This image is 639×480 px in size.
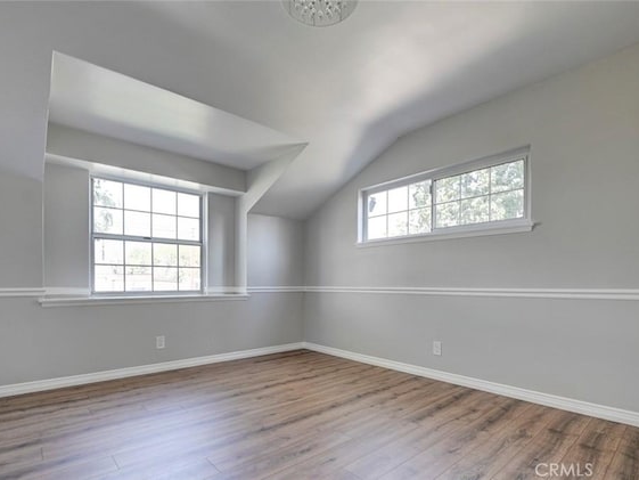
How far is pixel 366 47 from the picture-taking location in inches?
89.3

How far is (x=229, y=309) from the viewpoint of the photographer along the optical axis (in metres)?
4.07

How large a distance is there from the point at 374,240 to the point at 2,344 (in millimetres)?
3469

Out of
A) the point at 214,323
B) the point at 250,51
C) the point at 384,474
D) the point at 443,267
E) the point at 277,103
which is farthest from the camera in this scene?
the point at 214,323

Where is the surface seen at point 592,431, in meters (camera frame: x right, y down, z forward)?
(1.66, 1.16, 2.19)

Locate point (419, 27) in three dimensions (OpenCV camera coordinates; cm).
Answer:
(60, -127, 212)

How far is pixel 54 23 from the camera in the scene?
1818 millimetres

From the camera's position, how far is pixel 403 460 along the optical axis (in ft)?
6.03

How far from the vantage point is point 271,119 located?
2.98m

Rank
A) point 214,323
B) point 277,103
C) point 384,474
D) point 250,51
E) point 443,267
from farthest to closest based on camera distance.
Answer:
point 214,323 → point 443,267 → point 277,103 → point 250,51 → point 384,474

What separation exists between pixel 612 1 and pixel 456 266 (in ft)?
6.60

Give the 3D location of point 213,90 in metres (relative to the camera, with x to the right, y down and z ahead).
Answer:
(-0.78, -1.09, 2.54)

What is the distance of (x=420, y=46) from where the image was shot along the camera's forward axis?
228cm

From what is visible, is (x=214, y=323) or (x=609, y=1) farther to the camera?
(x=214, y=323)

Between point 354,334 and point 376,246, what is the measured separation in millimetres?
1067

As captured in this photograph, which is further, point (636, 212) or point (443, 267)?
point (443, 267)

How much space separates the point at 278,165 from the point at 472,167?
198cm

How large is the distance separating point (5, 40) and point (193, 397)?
8.44 feet

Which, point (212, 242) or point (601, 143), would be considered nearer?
point (601, 143)

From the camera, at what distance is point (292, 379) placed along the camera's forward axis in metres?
3.26

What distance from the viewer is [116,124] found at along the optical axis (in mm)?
2975

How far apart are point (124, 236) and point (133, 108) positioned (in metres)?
1.39

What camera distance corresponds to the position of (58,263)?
3043 mm
